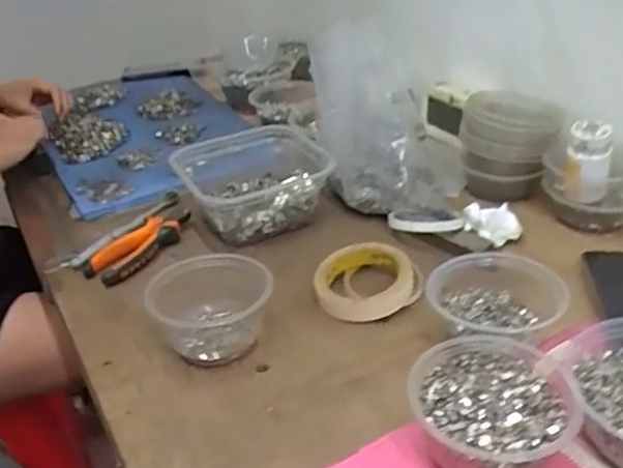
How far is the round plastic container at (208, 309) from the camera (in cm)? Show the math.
Opposite edges: (143, 293), (271, 293)
Physical size across the line of sight ~ 12.3 cm
Size in pixels = 271 - 143 = 128 px
Focal length ~ 650 px
Distance from the camera = focal length * physical size / size in pixels = 650 * 12.3 / 128 = 62.5 cm
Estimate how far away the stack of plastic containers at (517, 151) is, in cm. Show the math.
Opposite edges: (509, 91), (509, 200)
Physical size across the line of sight ~ 13.8 cm
Size in pixels = 200 - 91 = 109 px
Distance from the camera = focal length * physical size / size in pixels = 650 * 13.8 / 109 = 82.3 cm
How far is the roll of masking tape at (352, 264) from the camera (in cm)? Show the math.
Opposite edges: (313, 282), (415, 282)
Physical size across the line of sight ~ 10.6 cm
Size in pixels = 415 - 313 = 102 px
Distance from the camera = focal length * physical size / size in pixels = 650 * 10.6 / 102 = 67.5 cm
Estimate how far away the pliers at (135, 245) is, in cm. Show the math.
Opposite edges: (89, 278), (187, 209)
Physical size across the line of sight ~ 14.2 cm
Size in pixels = sqrt((187 - 89)**2 + (278 - 209)**2) = 120 px
Distance from the camera = focal length * physical size / size in pixels = 650 * 14.2 / 120 = 76.9 cm
